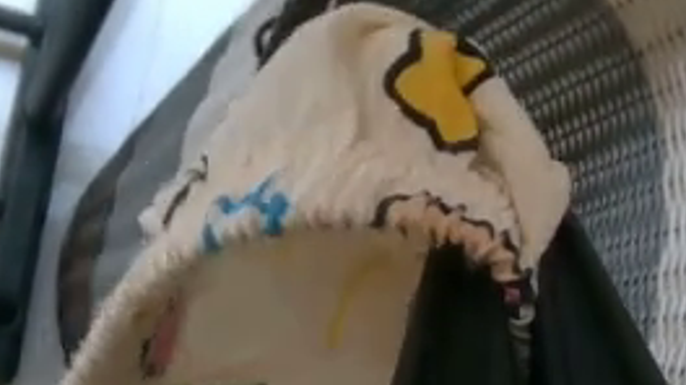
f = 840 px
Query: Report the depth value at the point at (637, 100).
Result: 79.6 cm
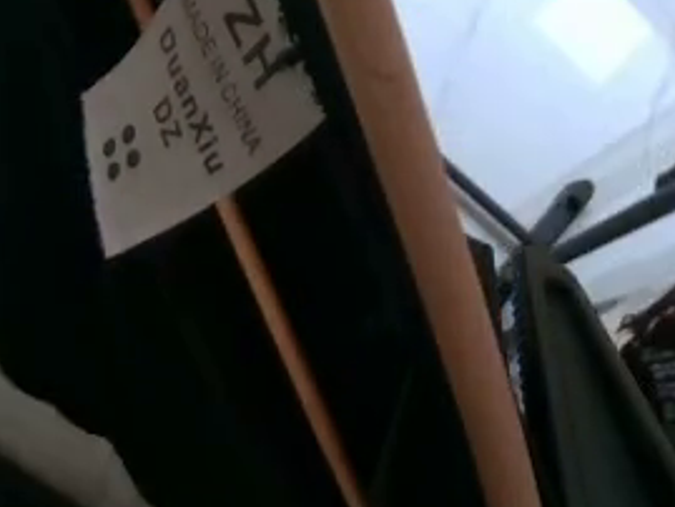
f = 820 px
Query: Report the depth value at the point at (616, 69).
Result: 152.2 cm
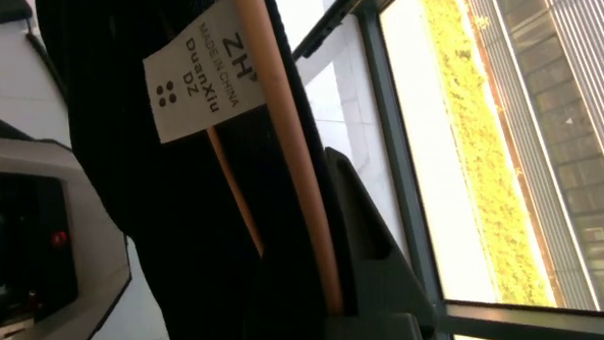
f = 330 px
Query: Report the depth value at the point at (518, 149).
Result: 241.3 cm
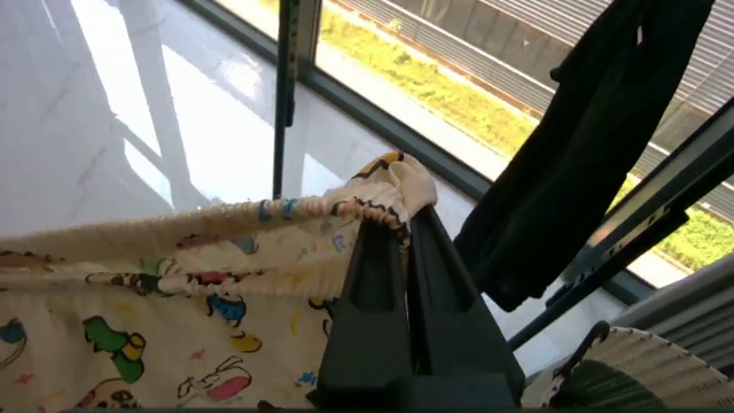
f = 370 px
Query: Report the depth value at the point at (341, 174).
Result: 104.1 cm
